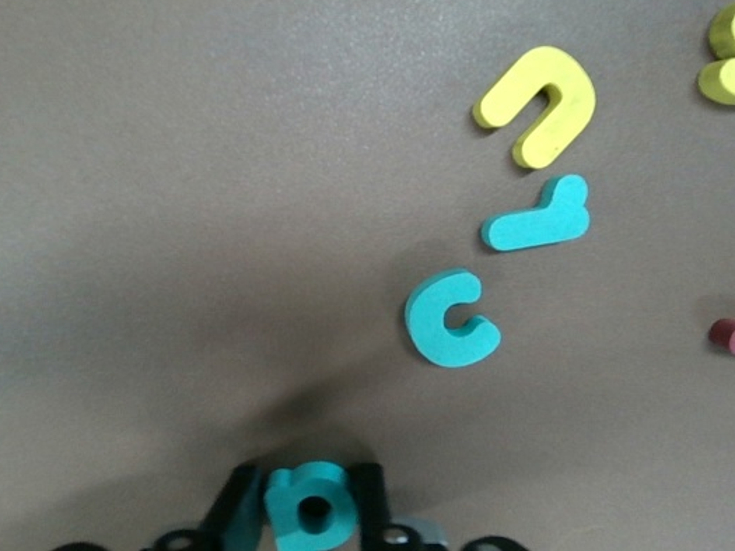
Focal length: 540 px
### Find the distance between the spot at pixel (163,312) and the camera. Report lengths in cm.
14.0 centimeters

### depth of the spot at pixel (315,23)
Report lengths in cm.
13.0 centimeters

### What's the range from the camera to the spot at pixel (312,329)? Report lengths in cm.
14.5 centimeters

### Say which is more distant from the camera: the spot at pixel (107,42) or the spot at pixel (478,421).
The spot at pixel (478,421)

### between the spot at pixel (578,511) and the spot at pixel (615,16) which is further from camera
The spot at pixel (578,511)

